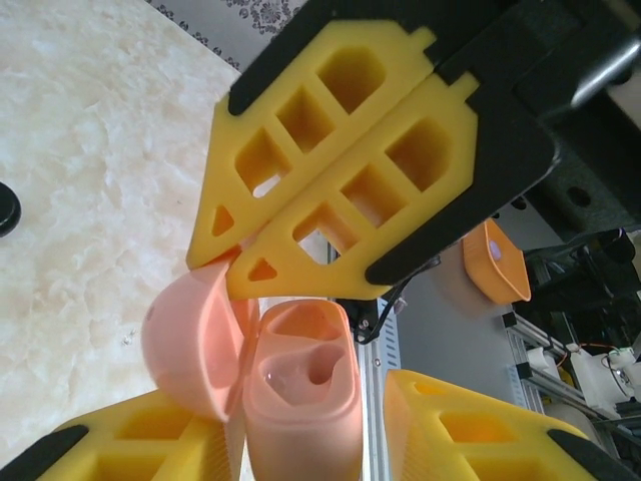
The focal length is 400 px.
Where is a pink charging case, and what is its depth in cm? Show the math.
Pixel: (300, 401)
Endpoints: (148, 369), (357, 371)
Apparent size = √((357 − 148)² + (371 − 369)²) = 209 px
Physical size ≈ 3.7 cm
Distance = focal length × physical size / apparent size = 400 × 3.7 / 209 = 7.1 cm
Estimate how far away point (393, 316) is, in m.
0.57
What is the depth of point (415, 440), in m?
0.07
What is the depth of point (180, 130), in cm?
45.4
